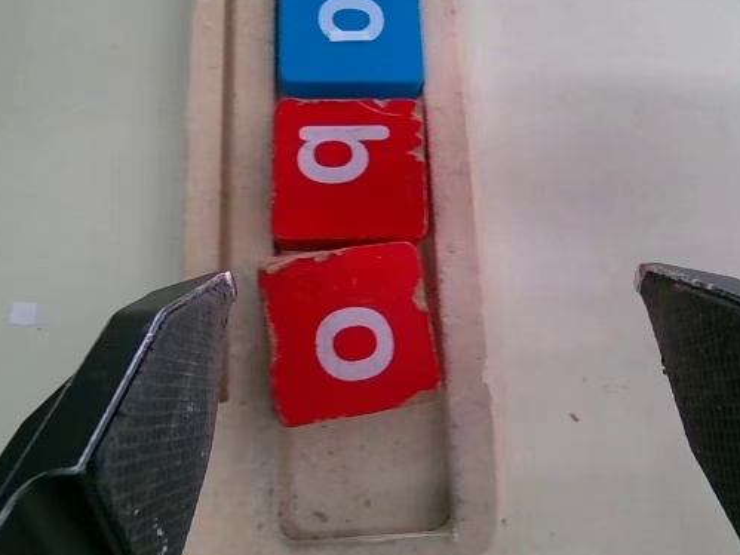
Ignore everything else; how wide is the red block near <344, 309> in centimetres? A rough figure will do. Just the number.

3

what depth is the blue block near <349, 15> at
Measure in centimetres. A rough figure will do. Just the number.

13

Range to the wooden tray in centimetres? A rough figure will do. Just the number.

11

